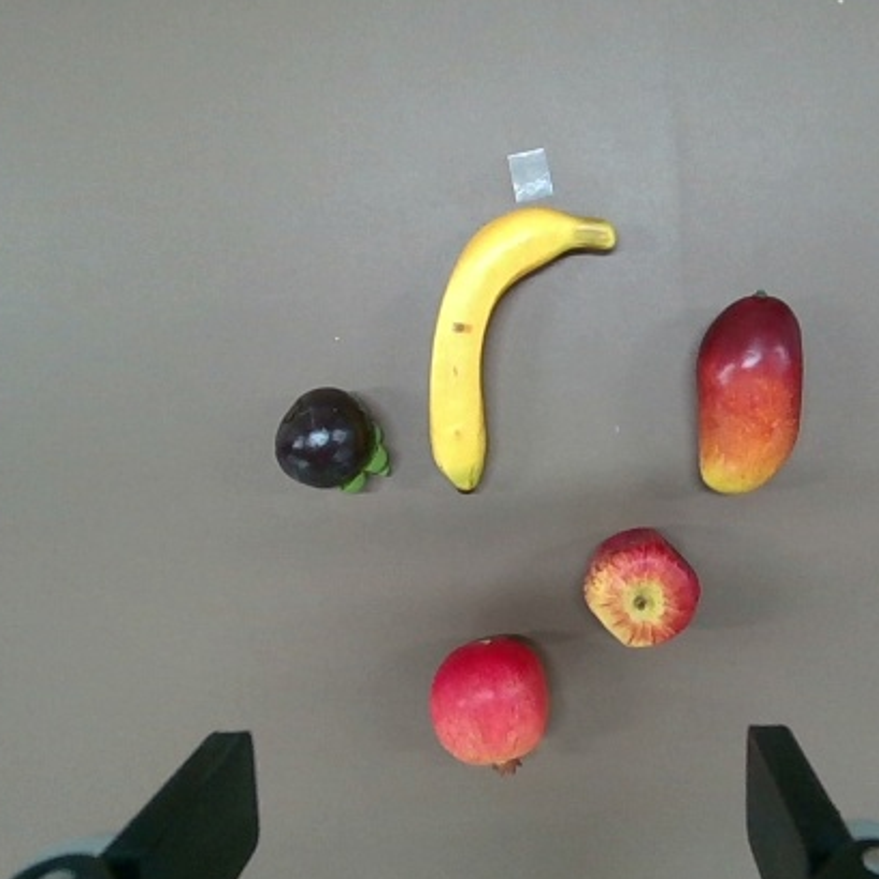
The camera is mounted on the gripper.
Using the camera on my hand, how far up or down is the banana at pixel (531, 235) from where I point? Roughly is fine.
Answer: 151 millimetres up
Is the apple at pixel (641, 585) inside 550 millimetres of the manipulator's finger tips?
Answer: yes
How far must you still advance to be level with the banana at pixel (531, 235)? Roughly is fine.
Answer: 351 millimetres
